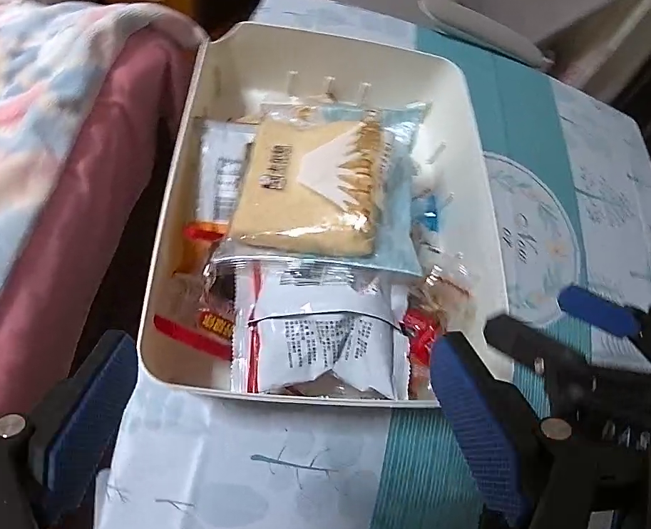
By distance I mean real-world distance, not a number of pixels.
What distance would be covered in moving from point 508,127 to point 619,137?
0.860ft

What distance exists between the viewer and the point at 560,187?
0.49m

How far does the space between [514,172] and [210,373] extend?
396 millimetres

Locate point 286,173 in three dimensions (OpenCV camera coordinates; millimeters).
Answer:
(-27, -63, 298)

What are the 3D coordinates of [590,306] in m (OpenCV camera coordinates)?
(0.169, 0.030, 0.244)

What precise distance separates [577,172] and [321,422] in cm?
45.6

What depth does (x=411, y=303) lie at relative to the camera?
294 millimetres

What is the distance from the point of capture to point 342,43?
0.38 m

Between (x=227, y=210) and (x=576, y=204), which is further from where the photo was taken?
(x=576, y=204)

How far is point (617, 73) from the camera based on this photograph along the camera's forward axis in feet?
2.11

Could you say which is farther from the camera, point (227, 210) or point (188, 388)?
point (227, 210)

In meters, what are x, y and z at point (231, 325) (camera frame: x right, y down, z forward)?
(-0.063, 0.042, 0.293)

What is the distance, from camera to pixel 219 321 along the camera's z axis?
0.29 metres

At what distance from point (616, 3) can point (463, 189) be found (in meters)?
0.53

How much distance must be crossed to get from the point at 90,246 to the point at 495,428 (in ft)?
1.94

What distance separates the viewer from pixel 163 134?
741mm

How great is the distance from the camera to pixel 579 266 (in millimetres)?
452

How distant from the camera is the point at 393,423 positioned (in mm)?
342

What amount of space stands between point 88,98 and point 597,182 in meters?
0.71

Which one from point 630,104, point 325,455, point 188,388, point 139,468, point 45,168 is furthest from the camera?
point 630,104

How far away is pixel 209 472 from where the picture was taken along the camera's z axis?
0.970 ft

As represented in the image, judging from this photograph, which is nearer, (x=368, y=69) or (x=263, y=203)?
(x=263, y=203)

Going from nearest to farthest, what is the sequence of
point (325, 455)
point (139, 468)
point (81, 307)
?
point (139, 468) < point (325, 455) < point (81, 307)
